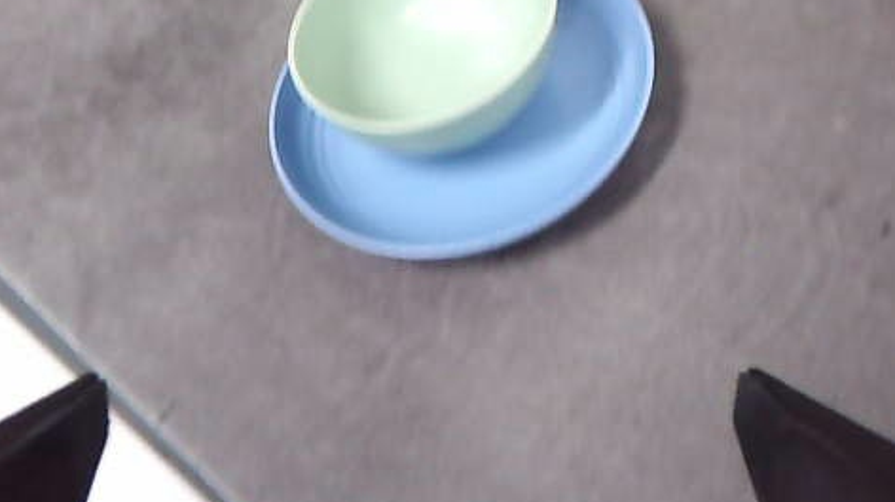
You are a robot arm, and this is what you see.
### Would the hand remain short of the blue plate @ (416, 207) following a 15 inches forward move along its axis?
No

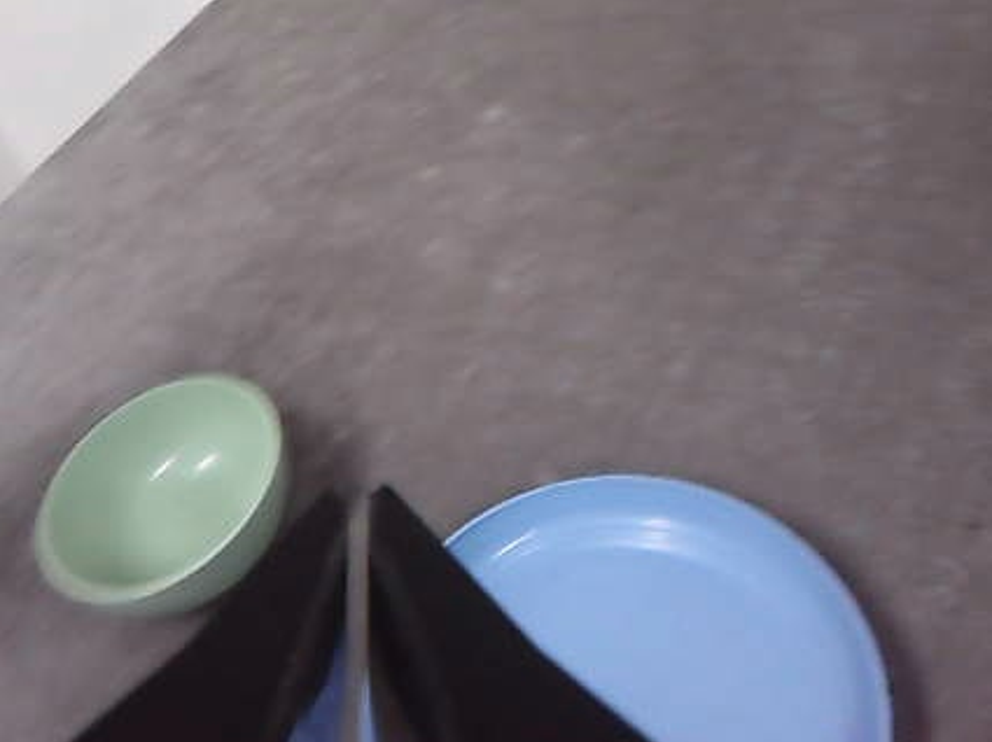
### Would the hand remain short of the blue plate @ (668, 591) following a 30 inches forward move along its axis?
No

